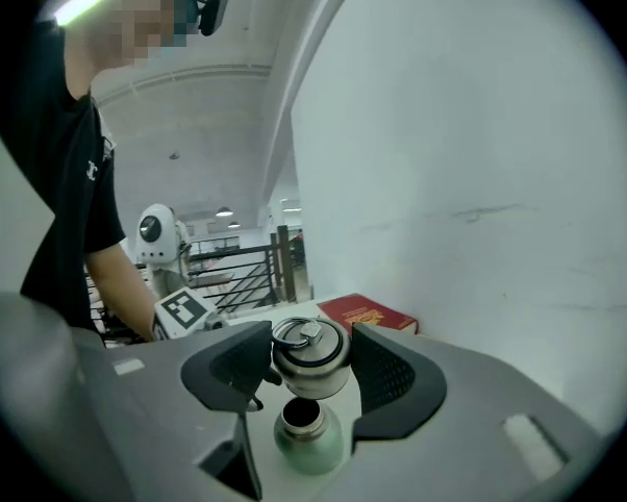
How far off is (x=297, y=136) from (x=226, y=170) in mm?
3631

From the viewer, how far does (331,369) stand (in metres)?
0.079

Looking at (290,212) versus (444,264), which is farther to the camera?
(290,212)

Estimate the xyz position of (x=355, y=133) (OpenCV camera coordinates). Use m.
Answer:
(0.145, -0.403, 0.456)

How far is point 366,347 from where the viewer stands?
3.03 inches

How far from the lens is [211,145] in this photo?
2.890 metres

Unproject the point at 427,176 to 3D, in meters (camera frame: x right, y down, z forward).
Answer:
(0.249, -0.162, 0.278)

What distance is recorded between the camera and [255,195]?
4.287 m

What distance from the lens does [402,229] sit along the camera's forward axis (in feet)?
1.210

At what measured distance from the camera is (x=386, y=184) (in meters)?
0.389

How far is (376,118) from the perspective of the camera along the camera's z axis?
0.359 m

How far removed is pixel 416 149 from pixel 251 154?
424.2 cm

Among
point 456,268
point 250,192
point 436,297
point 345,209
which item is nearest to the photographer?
point 456,268

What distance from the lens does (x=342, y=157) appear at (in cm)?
55.8

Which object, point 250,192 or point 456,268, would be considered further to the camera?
point 250,192

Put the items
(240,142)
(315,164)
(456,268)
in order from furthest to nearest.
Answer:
(240,142), (315,164), (456,268)

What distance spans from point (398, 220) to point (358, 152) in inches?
10.81

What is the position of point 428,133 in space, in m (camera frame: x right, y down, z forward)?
(0.248, -0.252, 0.244)

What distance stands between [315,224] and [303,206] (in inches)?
9.34

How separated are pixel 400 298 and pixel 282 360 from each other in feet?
1.346

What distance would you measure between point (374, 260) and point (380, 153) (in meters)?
0.324

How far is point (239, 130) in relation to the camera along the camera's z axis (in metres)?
2.701

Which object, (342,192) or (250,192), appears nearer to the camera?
(342,192)
